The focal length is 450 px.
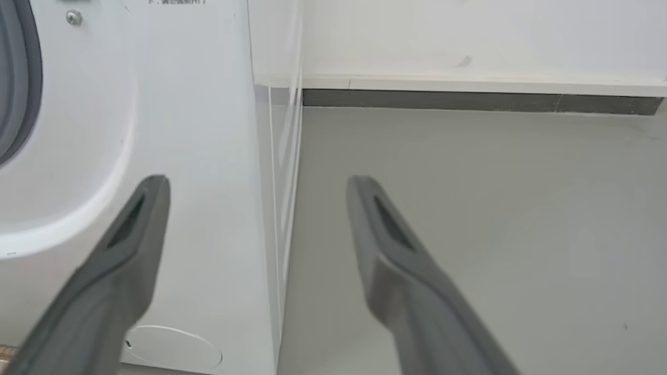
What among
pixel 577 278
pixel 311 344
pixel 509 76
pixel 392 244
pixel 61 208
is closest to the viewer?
pixel 392 244

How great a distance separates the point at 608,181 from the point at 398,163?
0.338m

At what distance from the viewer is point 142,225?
0.089 meters

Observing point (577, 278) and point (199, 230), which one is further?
point (577, 278)

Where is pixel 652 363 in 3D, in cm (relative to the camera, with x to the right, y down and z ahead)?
(37.4, 20.8, 60.4)

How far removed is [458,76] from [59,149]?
76.8 centimetres

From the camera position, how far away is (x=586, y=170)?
2.774 feet

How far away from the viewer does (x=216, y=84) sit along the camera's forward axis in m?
0.240

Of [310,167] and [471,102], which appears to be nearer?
[310,167]

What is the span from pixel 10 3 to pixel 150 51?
9.1 cm

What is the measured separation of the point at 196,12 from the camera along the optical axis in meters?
0.210

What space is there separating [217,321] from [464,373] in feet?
1.292

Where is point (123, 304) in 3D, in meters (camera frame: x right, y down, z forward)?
(-0.038, 0.022, 0.079)

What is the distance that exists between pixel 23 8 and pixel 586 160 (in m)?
0.886

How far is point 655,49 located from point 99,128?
3.092ft

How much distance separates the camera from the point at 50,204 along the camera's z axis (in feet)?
1.119

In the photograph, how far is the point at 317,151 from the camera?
865 millimetres

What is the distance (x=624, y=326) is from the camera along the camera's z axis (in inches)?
25.09

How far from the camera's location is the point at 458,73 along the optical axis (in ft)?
2.969

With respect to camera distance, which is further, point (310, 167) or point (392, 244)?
point (310, 167)

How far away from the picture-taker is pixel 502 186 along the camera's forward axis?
0.813 m

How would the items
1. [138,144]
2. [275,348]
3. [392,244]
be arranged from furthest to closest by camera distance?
[275,348], [138,144], [392,244]

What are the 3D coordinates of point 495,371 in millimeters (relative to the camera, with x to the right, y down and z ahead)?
(23, 27, 71)
